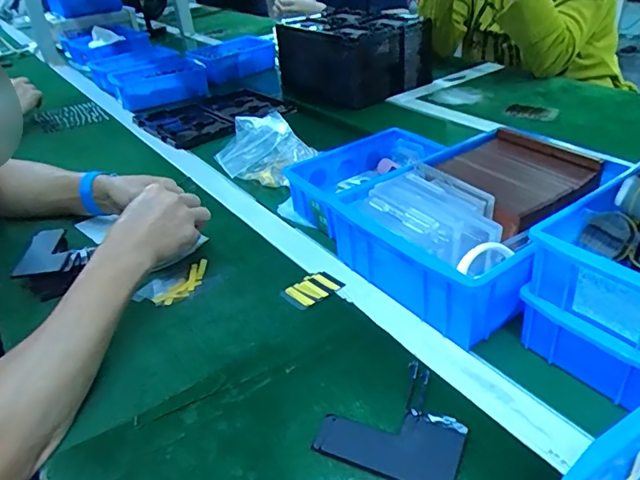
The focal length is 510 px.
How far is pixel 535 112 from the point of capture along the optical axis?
934mm

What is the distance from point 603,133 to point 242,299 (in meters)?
0.677

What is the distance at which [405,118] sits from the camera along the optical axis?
1.114 meters

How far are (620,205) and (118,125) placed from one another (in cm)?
97.8

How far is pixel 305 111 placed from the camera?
1067 millimetres

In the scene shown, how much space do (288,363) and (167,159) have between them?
57.4 cm

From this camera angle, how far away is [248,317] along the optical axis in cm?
52.2

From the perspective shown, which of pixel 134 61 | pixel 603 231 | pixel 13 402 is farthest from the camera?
pixel 134 61

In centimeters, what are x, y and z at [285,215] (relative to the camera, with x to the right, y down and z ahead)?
(-4.7, -3.3, 68.8)

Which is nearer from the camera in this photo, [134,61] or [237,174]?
[237,174]

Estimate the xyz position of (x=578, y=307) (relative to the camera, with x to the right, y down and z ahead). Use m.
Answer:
(0.198, 0.051, 0.393)

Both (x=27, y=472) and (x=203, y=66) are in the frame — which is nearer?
(x=27, y=472)

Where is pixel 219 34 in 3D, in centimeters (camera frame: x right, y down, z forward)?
(-39.0, -80.0, 198.8)

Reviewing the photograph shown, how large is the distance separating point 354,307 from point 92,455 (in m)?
0.265

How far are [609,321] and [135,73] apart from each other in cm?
122.8

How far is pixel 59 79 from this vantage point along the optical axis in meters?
1.555

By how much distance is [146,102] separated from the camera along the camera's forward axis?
3.842 ft

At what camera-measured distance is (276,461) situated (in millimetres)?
380

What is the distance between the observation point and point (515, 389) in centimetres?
42.6

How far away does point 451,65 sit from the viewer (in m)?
1.353

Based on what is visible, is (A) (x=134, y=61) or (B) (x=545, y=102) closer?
(B) (x=545, y=102)

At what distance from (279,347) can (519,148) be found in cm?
38.9

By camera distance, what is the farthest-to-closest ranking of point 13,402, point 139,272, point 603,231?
1. point 139,272
2. point 603,231
3. point 13,402
